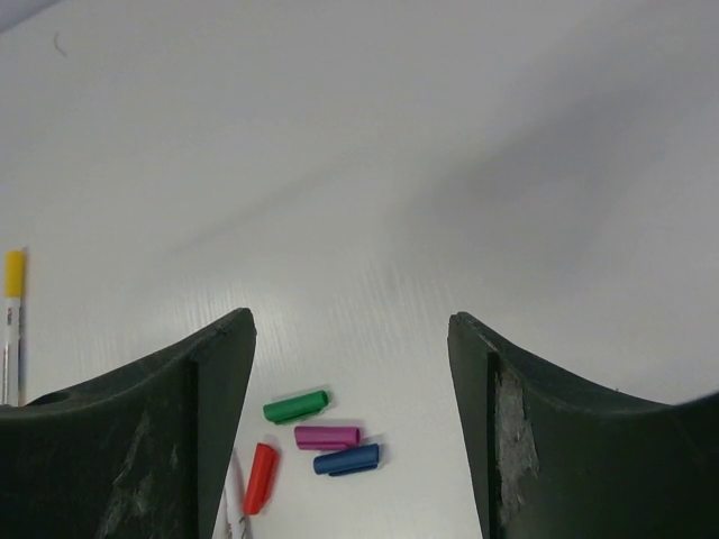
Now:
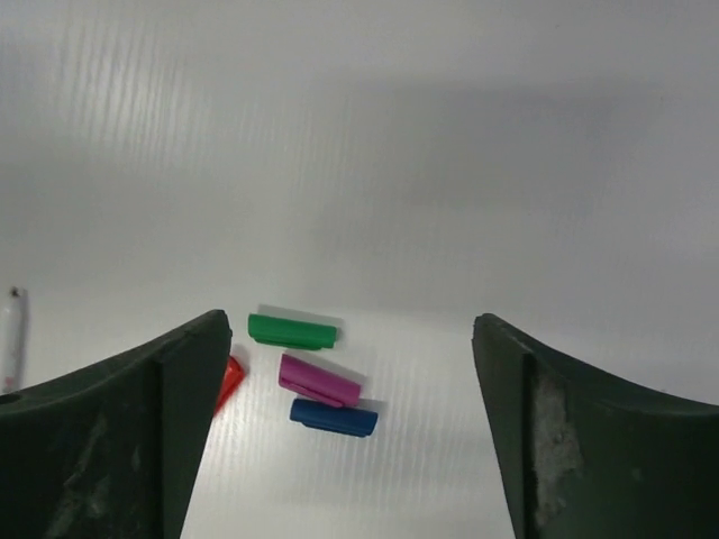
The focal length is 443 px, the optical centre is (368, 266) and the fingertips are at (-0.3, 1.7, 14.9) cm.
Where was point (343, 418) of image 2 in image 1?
[351, 457]
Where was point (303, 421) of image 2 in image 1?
[325, 471]
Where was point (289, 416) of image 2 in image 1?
[313, 471]
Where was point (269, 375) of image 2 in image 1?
[294, 448]
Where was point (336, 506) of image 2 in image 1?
out of view
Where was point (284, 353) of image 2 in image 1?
[298, 425]
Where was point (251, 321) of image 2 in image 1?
[266, 409]
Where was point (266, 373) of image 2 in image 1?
[292, 447]
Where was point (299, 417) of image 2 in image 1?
[320, 468]
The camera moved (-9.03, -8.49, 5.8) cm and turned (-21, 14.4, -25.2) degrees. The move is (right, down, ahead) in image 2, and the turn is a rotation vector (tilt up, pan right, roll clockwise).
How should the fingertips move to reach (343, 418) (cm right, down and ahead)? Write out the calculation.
Same point in image 1: (351, 457)
Lens distortion: small
Corrected for the turn = (351, 457) rotated by (21, -14.4, 25.2) degrees = (199, 245)
Shift in y = 245 - 418 = -173 px
Pixels from centre = 245 - 266 = -21 px
Depth = (focal length * move down - pixels from centre * move ahead) / shift = (443 * (-8.49) - (-21) * 5.8) / (-173) = (-3761.07 - (-121.8)) / (-173) = -3639.27 / (-173) = 21.0 cm
Right of the camera = (x - centre x) * depth / focal length = (343 - 368) * 21.0 / 443 = -1.2 cm
Down from the camera = (y - centre y) * depth / focal length = (418 - 266) * 21.0 / 443 = 7.2 cm
Offset = (right, down, depth) - fingertips = (-1.2, 7.2, 21.0) - (-0.3, 1.7, 14.9) = (-0.9, 5.5, 6.1) cm
Would closing now pinch that exact spot? no
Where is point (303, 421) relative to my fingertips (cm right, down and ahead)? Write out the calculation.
Same point in image 1: (325, 471)
Lens distortion: small
Corrected for the turn = (325, 471) rotated by (21, -14.4, 25.2) degrees = (169, 247)
Shift in y = 247 - 421 = -174 px
Pixels from centre = 247 - 266 = -19 px
Depth = (focal length * move down - pixels from centre * move ahead) / shift = (443 * (-8.49) - (-19) * 5.8) / (-174) = (-3761.07 - (-110.2)) / (-174) = -3650.87 / (-174) = 21.0 cm
Right of the camera = (x - centre x) * depth / focal length = (303 - 368) * 21.0 / 443 = -3.1 cm
Down from the camera = (y - centre y) * depth / focal length = (421 - 266) * 21.0 / 443 = 7.3 cm
Offset = (right, down, depth) - fingertips = (-3.1, 7.3, 21.0) - (-0.3, 1.7, 14.9) = (-2.8, 5.6, 6.1) cm
Would closing now pinch that exact spot? no
